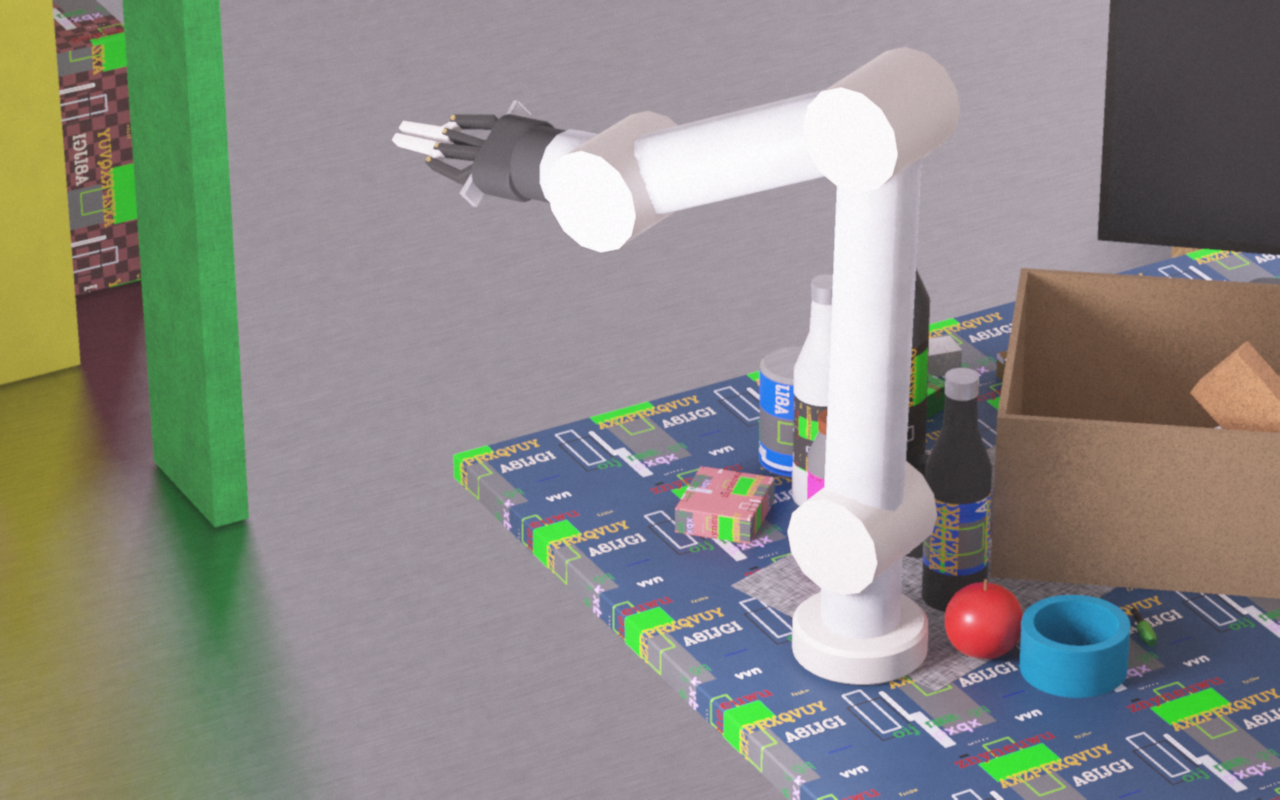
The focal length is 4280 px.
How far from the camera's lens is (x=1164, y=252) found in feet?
20.527

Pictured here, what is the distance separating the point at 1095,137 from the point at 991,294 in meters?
0.558

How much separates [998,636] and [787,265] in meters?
2.452

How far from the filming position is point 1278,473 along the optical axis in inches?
152.41

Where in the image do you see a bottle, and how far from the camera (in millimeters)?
[958, 496], 3855 millimeters

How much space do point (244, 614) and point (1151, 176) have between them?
1.540m

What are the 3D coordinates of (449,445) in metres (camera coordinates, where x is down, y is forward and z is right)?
(0.061, 5.766, -0.257)

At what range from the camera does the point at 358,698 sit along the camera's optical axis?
522.0 cm

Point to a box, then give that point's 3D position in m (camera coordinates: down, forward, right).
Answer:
[725,505], at (0.100, 4.035, 0.081)

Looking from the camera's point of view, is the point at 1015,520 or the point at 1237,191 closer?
the point at 1015,520

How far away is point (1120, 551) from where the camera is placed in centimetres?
393.5

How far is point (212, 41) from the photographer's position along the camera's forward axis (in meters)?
5.256

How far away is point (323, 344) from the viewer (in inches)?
236.99

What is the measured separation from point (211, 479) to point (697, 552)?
5.394 ft

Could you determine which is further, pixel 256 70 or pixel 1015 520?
pixel 256 70

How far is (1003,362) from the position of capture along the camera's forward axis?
4286 millimetres

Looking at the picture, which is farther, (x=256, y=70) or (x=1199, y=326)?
(x=256, y=70)

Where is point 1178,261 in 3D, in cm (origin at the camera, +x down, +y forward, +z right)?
(-14.7, 453.0, 57.0)

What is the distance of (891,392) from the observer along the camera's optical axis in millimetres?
3692
